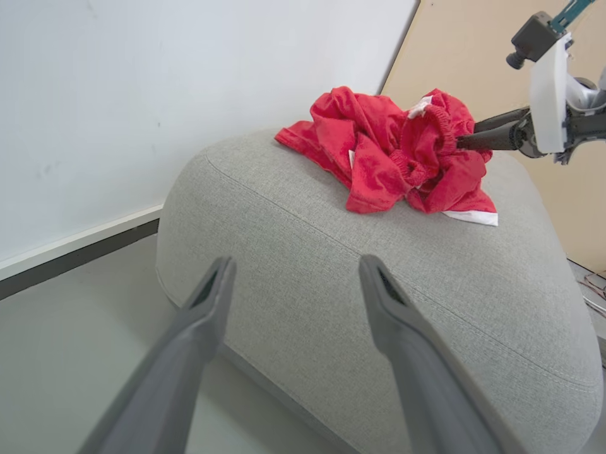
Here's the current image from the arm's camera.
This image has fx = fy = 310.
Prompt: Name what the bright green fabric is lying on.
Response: The fabric is red, not green; it's on a grey upholstered seat

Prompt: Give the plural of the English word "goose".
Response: Geese

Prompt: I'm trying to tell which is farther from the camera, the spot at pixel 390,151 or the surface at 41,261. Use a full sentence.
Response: Of the pair the spot at pixel 390,151 and the surface at 41,261, the one farther out is the surface at 41,261.

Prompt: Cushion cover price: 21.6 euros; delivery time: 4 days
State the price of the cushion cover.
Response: The cushion cover costs 21.6 euros.

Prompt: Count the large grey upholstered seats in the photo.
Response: Just one

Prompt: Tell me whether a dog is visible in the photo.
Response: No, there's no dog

